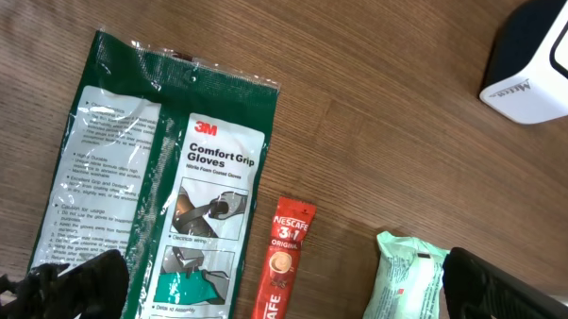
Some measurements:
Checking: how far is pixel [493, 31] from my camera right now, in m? Roughly 0.346 m.
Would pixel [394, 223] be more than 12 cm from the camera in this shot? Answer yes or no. Yes.
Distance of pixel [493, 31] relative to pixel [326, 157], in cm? Roughly 26.3 cm.
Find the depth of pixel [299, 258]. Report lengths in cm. Roughly 25.2 cm.
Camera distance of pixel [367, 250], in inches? Roughly 11.0 in.
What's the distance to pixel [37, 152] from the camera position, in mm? Roughly 201 mm.
